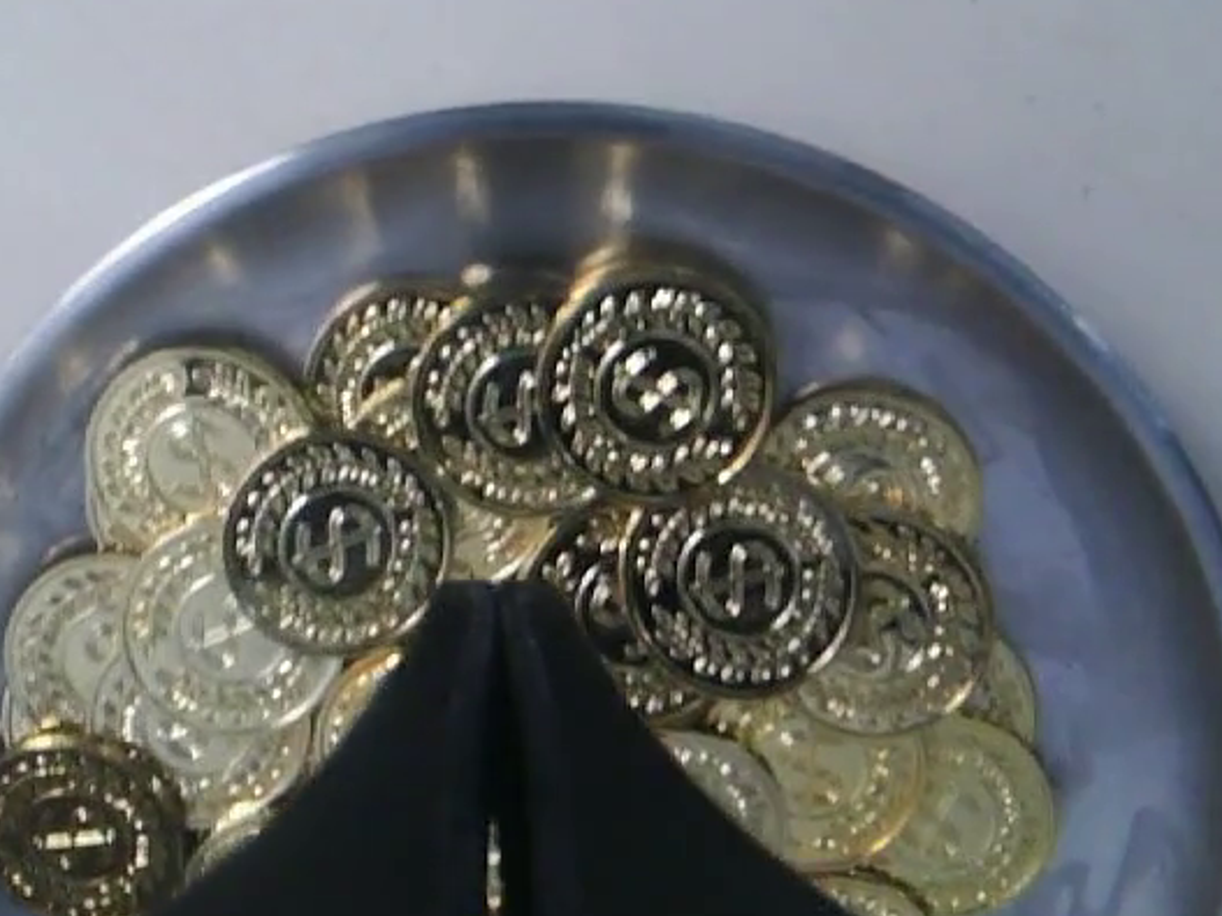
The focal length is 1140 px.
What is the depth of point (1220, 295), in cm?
16.1
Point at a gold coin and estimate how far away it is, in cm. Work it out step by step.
Location: (977, 840)
Opposite edges: (919, 804), (1049, 855)
Span in pixels = sqrt((1049 - 919)**2 + (855 - 804)**2) = 140 px
Actual span ~ 2.1 cm
Distance = focal length * actual span / span in pixels = 1140 * 2.1 / 140 = 17.1 cm
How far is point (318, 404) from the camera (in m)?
0.171
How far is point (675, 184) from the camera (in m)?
0.159
